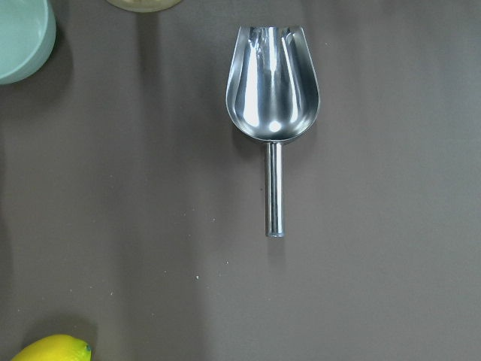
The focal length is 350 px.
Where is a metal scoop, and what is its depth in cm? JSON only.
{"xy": [273, 91], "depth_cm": 37.0}
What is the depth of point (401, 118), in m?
0.39
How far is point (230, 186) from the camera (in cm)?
39.1
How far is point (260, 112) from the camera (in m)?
0.37
